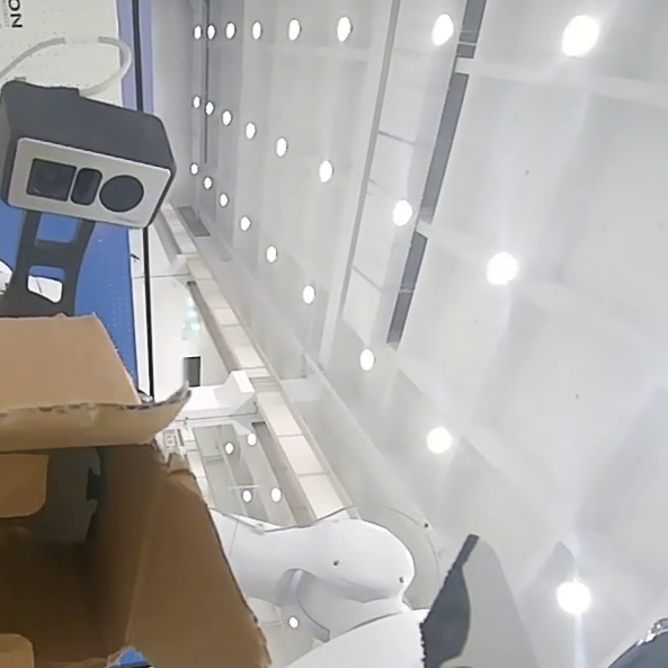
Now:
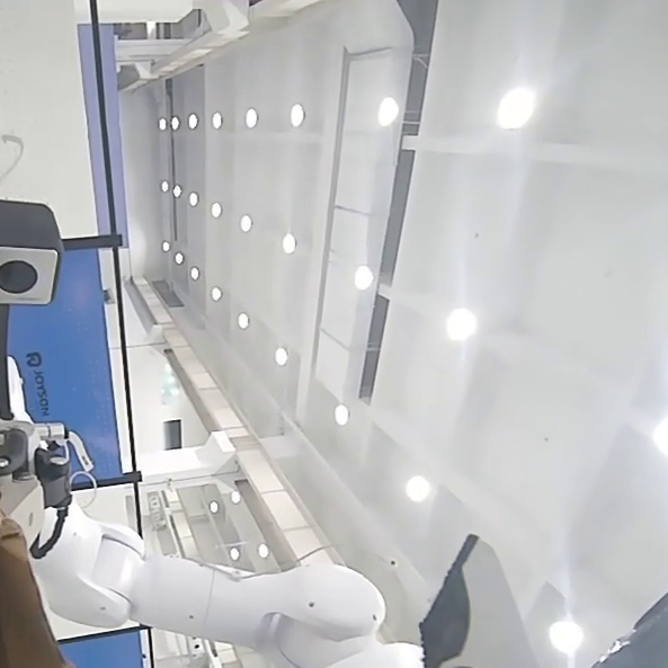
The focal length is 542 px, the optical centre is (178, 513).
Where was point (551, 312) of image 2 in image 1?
[598, 262]
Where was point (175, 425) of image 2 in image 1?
[194, 361]
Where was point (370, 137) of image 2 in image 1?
[420, 58]
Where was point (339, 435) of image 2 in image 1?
[363, 380]
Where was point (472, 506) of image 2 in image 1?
[493, 461]
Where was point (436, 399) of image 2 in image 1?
[467, 348]
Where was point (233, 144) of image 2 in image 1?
[272, 58]
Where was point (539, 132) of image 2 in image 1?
[602, 63]
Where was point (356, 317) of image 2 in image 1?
[391, 255]
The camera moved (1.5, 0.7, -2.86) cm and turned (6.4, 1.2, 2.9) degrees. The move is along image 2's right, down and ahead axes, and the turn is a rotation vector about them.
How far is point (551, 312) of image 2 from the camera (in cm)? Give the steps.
Match in image 1: (598, 262)
Lens distortion: too large to triangulate
Depth: about 380.2 cm
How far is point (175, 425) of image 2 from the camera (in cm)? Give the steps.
Match in image 1: (194, 361)
Lens distortion: small
Corrected for the turn = (194, 361) rotated by (-6.4, -1.2, -2.9) degrees = (176, 424)
Shift in x = 176 - 175 = 1 px, too small to triangulate
Depth: about 727.3 cm
